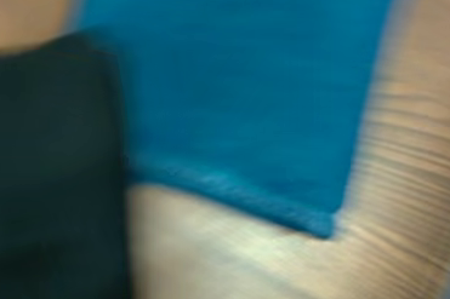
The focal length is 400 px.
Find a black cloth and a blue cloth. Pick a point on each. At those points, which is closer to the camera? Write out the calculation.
Black cloth: at (13, 245), depth ≈ 23.3 cm
Blue cloth: at (245, 46), depth ≈ 25.9 cm
Compare the depths: 23.3 < 25.9
Closer: black cloth
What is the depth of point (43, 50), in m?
0.221
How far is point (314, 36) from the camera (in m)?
0.261
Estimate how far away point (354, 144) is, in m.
0.271
